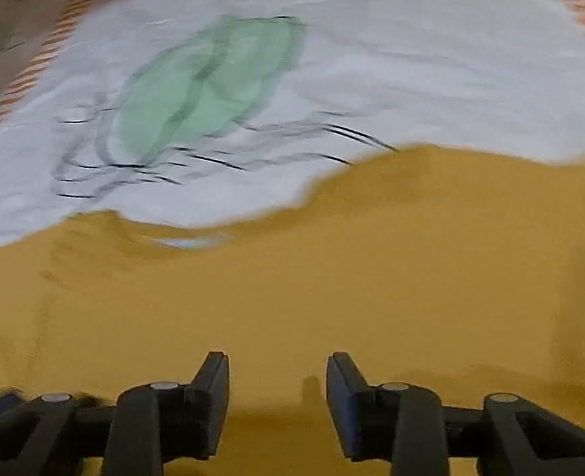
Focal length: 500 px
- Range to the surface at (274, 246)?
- 28.4 cm
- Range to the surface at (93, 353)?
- 27.8 cm
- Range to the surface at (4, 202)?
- 49.4 cm
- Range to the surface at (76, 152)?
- 51.7 cm
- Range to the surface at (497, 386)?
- 18.4 cm
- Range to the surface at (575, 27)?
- 35.2 cm
